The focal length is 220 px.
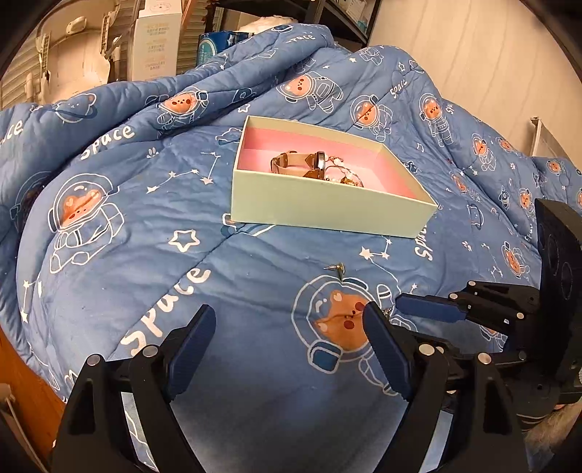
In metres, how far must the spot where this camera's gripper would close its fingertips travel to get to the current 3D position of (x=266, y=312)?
0.015

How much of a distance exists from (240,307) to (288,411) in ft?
0.219

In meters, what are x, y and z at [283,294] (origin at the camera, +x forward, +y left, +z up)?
(0.143, 0.005, -0.032)

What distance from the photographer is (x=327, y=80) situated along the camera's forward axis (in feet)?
1.002

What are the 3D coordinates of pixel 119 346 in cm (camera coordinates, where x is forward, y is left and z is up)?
(8.6, 9.4, -5.5)

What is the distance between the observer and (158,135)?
233 mm

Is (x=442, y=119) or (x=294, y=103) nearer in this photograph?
(x=294, y=103)

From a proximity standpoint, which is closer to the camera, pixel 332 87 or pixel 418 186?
pixel 418 186

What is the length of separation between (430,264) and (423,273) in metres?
0.021

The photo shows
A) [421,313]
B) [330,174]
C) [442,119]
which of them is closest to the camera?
[421,313]

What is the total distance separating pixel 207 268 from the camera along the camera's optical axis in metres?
0.141

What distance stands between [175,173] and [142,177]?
0.119 feet

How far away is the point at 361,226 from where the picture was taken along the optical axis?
7.96 inches

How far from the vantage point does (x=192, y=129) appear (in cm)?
27.8

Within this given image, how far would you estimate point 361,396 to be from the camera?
0.335 feet

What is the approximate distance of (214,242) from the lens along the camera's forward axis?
0.519 feet

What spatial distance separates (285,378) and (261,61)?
1.380ft

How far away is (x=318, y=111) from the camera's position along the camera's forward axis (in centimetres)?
34.2

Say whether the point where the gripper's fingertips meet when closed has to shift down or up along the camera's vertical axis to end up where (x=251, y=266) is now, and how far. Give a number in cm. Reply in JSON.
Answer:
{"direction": "up", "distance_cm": 2.0}

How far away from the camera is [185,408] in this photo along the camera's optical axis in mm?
78

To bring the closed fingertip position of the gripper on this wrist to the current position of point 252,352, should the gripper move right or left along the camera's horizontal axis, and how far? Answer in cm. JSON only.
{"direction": "left", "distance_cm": 2.1}

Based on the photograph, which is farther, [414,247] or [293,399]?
[414,247]

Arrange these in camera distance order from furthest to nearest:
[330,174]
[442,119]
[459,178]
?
[459,178] > [442,119] > [330,174]

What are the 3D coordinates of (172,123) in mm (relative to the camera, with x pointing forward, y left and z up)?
(237, 159, 164)

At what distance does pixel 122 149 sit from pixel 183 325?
21.4 cm

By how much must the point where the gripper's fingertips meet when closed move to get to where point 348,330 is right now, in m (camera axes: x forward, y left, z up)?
(0.004, -0.038, -0.021)

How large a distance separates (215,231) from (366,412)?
0.533 ft
